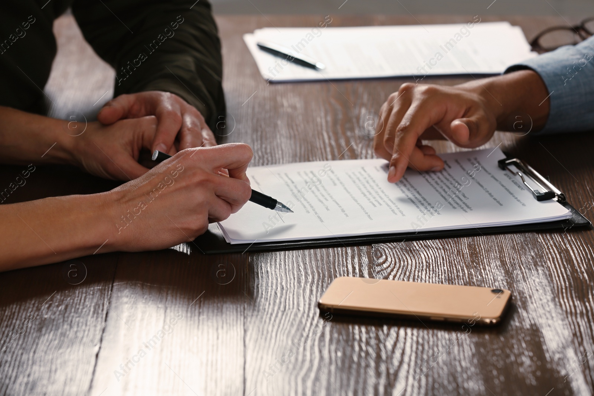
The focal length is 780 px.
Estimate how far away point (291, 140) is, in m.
0.721
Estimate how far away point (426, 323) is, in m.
0.509
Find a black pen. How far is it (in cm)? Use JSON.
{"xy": [255, 193], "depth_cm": 60.3}
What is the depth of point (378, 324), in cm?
50.9
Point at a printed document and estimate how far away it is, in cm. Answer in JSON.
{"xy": [385, 200], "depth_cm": 62.6}
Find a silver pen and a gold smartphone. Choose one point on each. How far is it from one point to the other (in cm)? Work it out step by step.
Silver pen: at (290, 54), depth ≈ 88.1 cm
Gold smartphone: at (415, 300), depth ≈ 51.8 cm
Gap in the image plane ≈ 24.6 cm
Depth gap = 88.1 − 51.8 = 36.3 cm
Total distance = √(gap in the image plane² + depth gap²) = √(24.6² + 36.3²) = 43.9 cm
